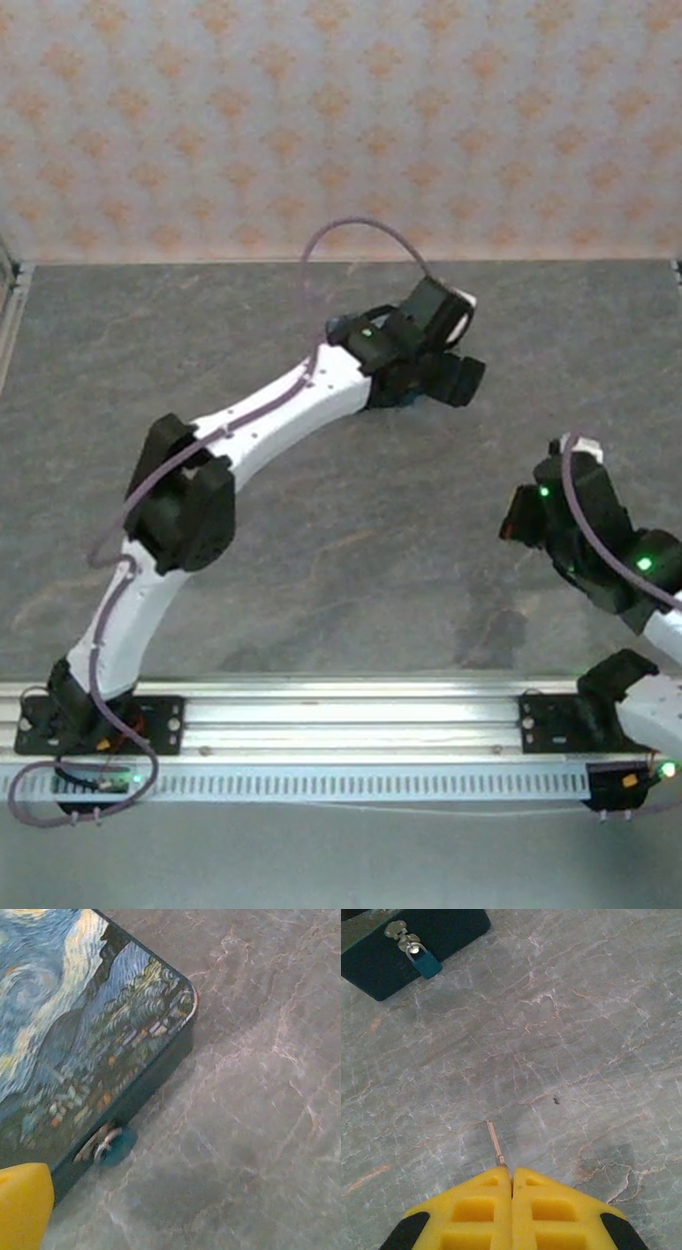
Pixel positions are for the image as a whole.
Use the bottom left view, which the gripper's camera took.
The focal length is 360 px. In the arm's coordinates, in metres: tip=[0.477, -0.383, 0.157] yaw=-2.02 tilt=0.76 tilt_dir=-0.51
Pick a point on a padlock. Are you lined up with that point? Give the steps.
Padlock: at (110, 1144)
Where the gripper would land if it went straight down: (191, 1161)
Offset right in the picture ~ -0.043 m
Offset up in the picture ~ 0.009 m
Picture right, in the arm's axes = (cos(yaw), sin(yaw)) = (cos(-2.02), sin(-2.02)) = (-0.434, -0.901)
Picture up, in the arm's axes = (-sin(yaw), cos(yaw)) = (0.901, -0.434)
Move = offset right * picture right + offset up * picture up = -0.043 * (-0.434, -0.901) + 0.009 * (0.901, -0.434) = (0.027, 0.035) m
New position = tip + move = (0.477, -0.383) + (0.027, 0.035) = (0.504, -0.348) m
Length of the move = sqrt(0.027**2 + 0.035**2) = 0.044 m
Lined up (within 0.02 m)? 0.044 >= 0.02, so no
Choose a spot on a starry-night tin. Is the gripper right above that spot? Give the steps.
Starry-night tin: at (26, 1018)
Where the gripper would land if it went straight down: (191, 1161)
Offset right in the picture ~ -0.079 m
Offset up in the picture ~ 0.065 m
Picture right, in the arm's axes = (cos(yaw), sin(yaw)) = (cos(-2.02), sin(-2.02)) = (-0.434, -0.901)
Picture up, in the arm's axes = (-sin(yaw), cos(yaw)) = (0.901, -0.434)
Move = offset right * picture right + offset up * picture up = -0.079 * (-0.434, -0.901) + 0.065 * (0.901, -0.434) = (0.093, 0.043) m
New position = tip + move = (0.477, -0.383) + (0.093, 0.043) = (0.570, -0.340) m
Length of the move = sqrt(0.093**2 + 0.043**2) = 0.102 m
Lined up (within 0.02 m)? 0.102 >= 0.02, so no
